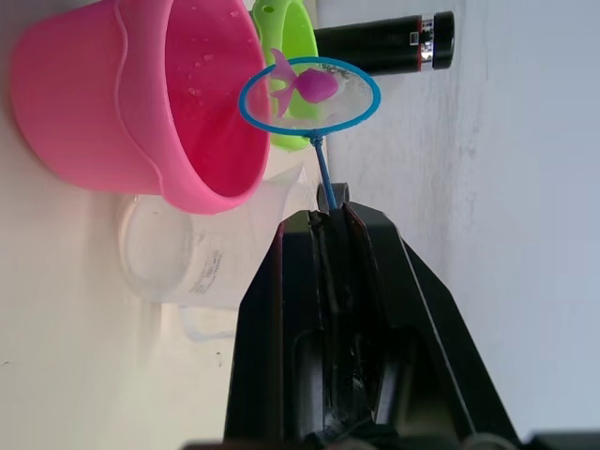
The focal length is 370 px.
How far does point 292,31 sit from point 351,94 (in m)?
0.158

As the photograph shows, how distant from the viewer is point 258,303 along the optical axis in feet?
0.211

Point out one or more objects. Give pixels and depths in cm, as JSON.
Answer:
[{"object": "pink fish", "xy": [314, 86], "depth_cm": 18.9}]

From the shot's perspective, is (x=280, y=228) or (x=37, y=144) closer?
(x=280, y=228)

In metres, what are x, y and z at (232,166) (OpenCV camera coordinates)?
(-0.035, -0.030, 0.197)

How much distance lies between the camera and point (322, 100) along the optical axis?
0.187 m

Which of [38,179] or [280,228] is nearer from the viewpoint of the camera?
[280,228]

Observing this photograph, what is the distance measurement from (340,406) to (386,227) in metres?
0.035

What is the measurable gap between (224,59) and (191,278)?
0.427 ft

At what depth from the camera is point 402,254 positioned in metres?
0.068

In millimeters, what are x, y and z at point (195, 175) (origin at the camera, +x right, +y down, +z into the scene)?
(-40, -18, 143)

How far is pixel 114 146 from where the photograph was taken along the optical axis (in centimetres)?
13.6

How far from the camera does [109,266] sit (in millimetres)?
195

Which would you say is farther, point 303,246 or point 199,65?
point 199,65

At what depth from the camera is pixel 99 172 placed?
0.151m

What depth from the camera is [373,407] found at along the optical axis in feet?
0.215

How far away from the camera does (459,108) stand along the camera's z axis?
24.60 inches

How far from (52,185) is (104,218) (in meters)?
0.037
